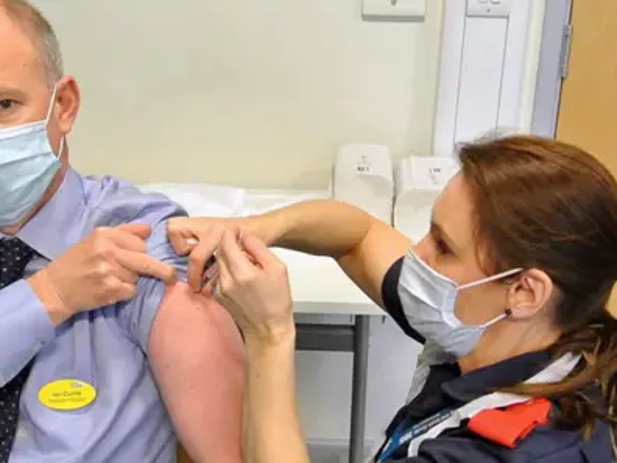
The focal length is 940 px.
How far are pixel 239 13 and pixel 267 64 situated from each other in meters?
0.16

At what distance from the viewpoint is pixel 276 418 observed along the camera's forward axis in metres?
1.29

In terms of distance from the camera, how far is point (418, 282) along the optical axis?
1.46 metres

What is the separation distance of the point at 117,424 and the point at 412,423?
45 cm

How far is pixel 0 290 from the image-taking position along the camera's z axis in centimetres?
133

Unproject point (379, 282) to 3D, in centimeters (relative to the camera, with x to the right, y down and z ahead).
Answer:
(12, 9, 164)

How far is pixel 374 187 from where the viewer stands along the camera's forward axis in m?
2.33

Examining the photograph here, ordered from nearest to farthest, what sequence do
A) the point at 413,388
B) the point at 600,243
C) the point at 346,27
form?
the point at 600,243
the point at 413,388
the point at 346,27

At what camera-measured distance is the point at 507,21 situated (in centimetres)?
250

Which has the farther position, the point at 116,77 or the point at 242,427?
the point at 116,77

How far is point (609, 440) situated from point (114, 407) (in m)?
0.70

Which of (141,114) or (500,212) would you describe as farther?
(141,114)

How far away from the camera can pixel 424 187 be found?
232cm

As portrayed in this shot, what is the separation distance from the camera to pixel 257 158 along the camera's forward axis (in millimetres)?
2696

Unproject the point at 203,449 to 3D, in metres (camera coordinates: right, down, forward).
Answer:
(-0.16, 0.33, 1.40)

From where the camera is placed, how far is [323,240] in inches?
67.1

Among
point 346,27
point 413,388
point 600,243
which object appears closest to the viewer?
point 600,243

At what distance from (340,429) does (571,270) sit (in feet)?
6.12

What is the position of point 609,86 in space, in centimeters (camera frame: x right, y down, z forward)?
(80, -39, 257)

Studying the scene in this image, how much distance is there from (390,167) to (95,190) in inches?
40.5

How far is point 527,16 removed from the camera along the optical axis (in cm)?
251

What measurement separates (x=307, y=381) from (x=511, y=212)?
1768 mm

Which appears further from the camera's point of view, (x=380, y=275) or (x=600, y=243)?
(x=380, y=275)
